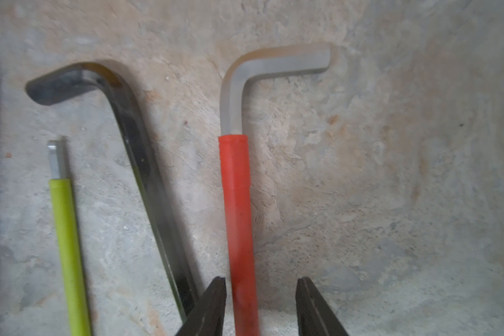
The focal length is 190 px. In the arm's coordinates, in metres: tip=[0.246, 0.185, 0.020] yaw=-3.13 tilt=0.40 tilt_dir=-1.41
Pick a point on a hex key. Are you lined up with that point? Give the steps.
Hex key: pixel (83, 77)
Where the gripper would land: (264, 271)
Error right in the image ~ -0.089 m
Error up in the image ~ 0.095 m
Image right, in the arm's axes = (cos(yaw), sin(yaw)) = (cos(-3.13), sin(-3.13)) = (-1.000, -0.012)
Image up, in the arm's axes = (-sin(yaw), cos(yaw)) = (0.012, -1.000)
Move = error right * image right + error up * image up = -0.089 * (-1.000, -0.012) + 0.095 * (0.012, -1.000) = (0.090, -0.094) m
Goal = tip + move = (0.246, 0.185) + (0.090, -0.094) = (0.336, 0.091) m
Length of the move = sqrt(0.090**2 + (-0.094)**2) = 0.130 m
Lined up (within 0.02 m)? 0.130 >= 0.02, so no
